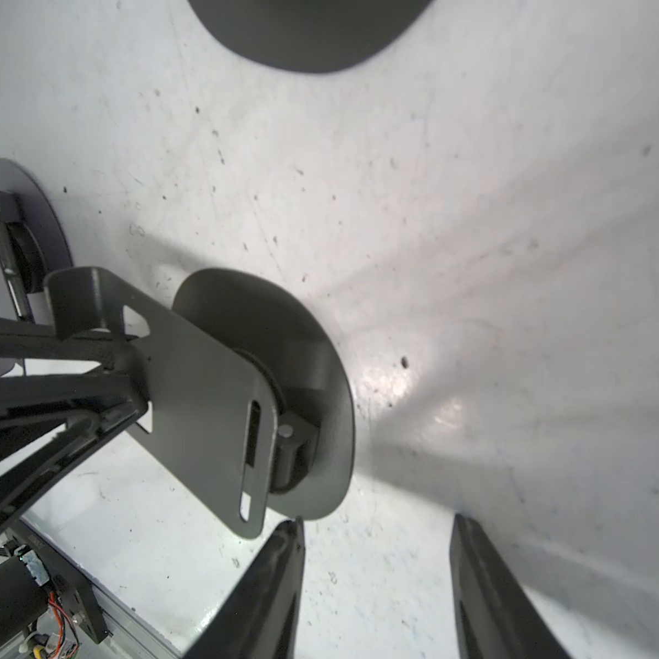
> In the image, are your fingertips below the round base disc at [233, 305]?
yes
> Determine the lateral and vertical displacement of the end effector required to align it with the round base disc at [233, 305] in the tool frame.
left 4.5cm, up 4.4cm
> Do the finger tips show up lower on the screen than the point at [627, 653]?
no
